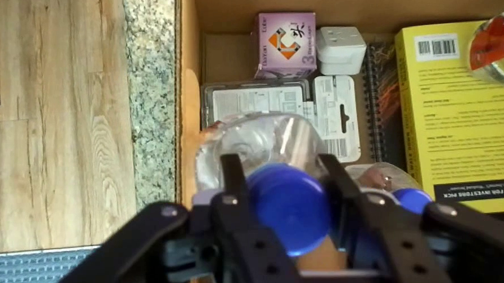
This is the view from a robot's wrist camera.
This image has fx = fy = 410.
### Pushing it toward the image centre, which direction does the white adapter go: right or left?
left

### Scanning upward from the bottom edge of the image, which of the yellow book or the dark-blue cap at (287, 196) do you hit last?
the yellow book

### To stop the white adapter from being pushed sideways into the yellow book, which side of the white adapter should a stopper go on, left or right, as the camera sees it?
right

### Which of the dark-blue cap at (287, 196) or the yellow book does not have the other one to its right, from the camera's view?
the yellow book

### Would the yellow book need a longer hook than the dark-blue cap at (287, 196) to pull it in to the camera?
yes

### Turn the image a quarter turn anticlockwise: which of the white adapter or the dark-blue cap at (287, 196) is then nearer the right-hand edge?
the dark-blue cap

